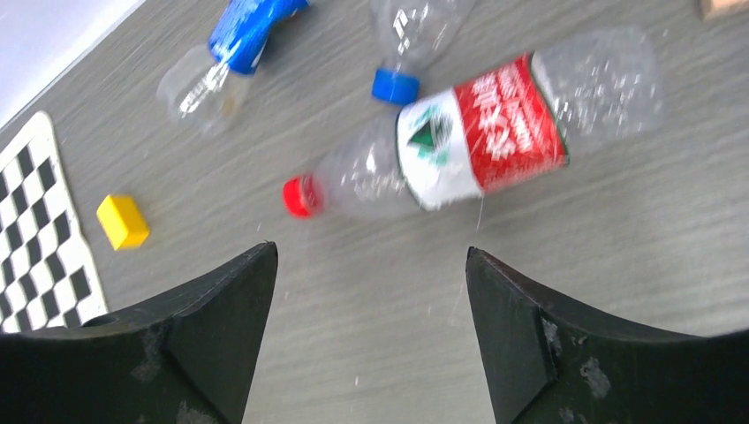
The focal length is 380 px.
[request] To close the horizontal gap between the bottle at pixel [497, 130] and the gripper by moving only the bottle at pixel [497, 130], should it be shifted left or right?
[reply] left
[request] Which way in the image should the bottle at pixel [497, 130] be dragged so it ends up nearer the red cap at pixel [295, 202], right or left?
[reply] left
